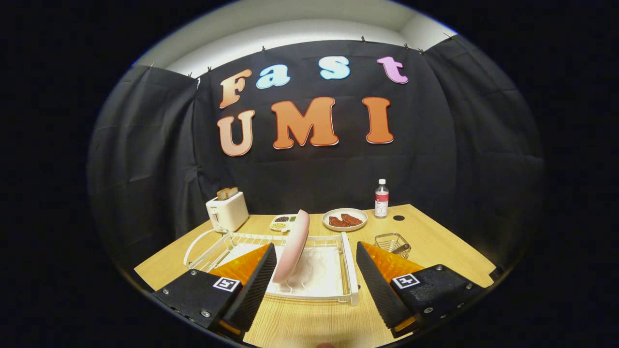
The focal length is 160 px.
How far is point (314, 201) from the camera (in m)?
0.88
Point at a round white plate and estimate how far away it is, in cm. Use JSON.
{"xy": [336, 213], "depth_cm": 75.4}
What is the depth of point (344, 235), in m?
0.36
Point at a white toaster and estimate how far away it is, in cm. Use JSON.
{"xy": [228, 215], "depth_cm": 59.0}
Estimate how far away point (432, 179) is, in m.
0.76
